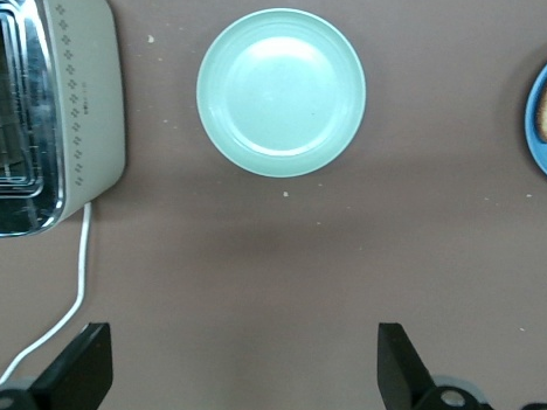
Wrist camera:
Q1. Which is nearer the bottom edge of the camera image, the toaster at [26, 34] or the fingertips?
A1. the fingertips

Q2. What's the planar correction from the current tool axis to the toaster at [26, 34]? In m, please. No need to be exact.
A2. 0.19 metres left; 0.15 metres up

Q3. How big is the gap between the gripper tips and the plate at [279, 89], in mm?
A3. roughly 414 millimetres

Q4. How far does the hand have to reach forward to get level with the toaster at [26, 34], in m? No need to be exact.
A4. roughly 0.22 metres

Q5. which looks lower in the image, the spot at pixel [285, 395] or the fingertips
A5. the spot at pixel [285, 395]

